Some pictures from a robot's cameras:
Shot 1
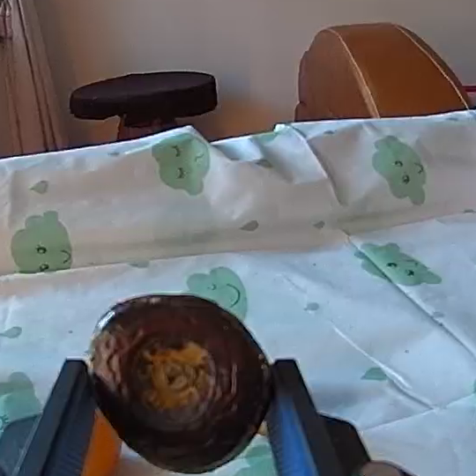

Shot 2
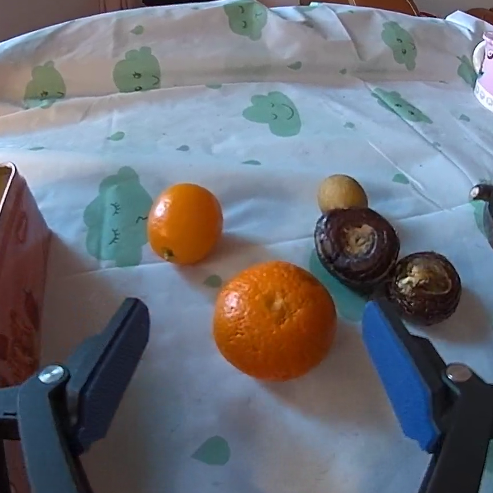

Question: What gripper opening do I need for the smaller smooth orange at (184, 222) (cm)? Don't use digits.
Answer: three centimetres

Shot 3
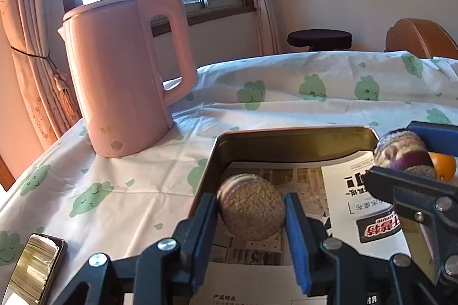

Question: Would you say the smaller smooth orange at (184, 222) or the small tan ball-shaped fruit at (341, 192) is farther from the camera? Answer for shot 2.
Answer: the small tan ball-shaped fruit

